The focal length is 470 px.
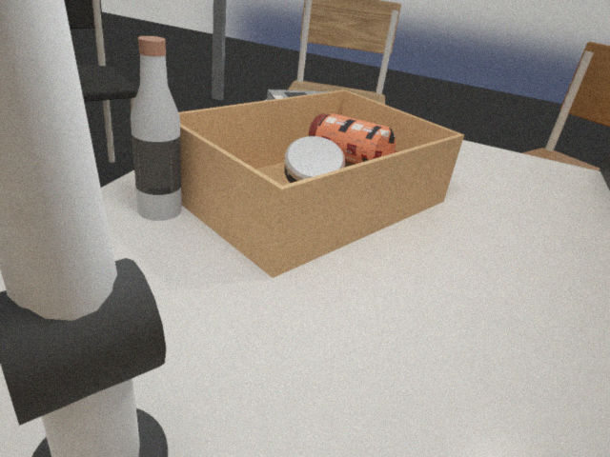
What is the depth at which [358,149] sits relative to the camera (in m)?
0.68

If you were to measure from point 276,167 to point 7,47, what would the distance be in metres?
0.65

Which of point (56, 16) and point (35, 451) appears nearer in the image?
point (56, 16)

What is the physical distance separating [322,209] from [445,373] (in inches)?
9.04

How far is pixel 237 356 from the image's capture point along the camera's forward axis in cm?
45.3

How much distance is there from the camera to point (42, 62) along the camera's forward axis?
7.84 inches

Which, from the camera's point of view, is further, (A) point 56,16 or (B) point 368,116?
(B) point 368,116

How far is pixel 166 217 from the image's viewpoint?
0.64 m

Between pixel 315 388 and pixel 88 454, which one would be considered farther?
pixel 315 388

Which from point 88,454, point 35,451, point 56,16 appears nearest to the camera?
point 56,16

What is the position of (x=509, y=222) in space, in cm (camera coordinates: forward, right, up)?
(76.6, 33.4, 1.0)

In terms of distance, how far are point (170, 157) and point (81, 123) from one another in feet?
1.28

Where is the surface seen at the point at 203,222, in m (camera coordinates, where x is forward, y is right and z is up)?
(0.652, -0.141, 0.009)

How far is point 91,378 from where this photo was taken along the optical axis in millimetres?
236

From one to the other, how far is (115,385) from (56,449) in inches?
2.37

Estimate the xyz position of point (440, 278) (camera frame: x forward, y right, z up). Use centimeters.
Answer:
(60.6, 17.5, -6.5)

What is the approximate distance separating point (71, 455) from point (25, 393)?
0.263ft

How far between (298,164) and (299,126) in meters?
0.22

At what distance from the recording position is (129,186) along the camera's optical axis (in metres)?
0.72

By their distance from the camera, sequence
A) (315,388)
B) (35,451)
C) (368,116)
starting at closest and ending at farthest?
(35,451), (315,388), (368,116)

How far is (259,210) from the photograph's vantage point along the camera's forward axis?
0.54 meters

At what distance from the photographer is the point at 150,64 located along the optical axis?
549 millimetres

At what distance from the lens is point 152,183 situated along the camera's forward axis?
2.008 ft
